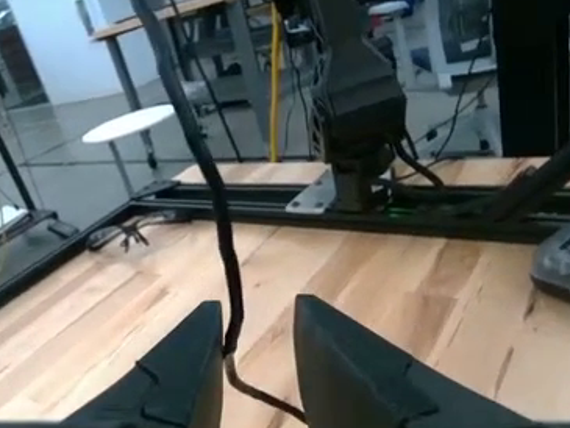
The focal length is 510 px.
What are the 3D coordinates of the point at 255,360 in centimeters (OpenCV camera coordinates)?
(-2.5, 11.8, 40.4)

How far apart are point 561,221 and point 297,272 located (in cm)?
23.0

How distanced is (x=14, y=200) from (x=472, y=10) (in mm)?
2706

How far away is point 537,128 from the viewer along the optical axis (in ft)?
2.826

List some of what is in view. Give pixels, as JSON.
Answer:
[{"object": "cord", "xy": [231, 291]}]

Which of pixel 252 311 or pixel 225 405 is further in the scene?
pixel 252 311

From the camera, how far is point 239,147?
326.9 cm

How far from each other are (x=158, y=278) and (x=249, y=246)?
11.0 centimetres

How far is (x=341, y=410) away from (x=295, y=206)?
1.713ft

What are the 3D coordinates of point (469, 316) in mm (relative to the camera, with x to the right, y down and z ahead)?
(137, 78, 401)

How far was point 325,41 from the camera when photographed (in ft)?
1.601

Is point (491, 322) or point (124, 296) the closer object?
point (491, 322)

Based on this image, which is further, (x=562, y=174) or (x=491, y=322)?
(x=562, y=174)

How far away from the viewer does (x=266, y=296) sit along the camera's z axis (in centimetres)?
48.4

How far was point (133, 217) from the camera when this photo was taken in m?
0.732

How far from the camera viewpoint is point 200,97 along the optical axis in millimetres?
3413

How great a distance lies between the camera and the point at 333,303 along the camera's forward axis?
0.450m

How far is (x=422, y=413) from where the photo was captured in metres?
0.062
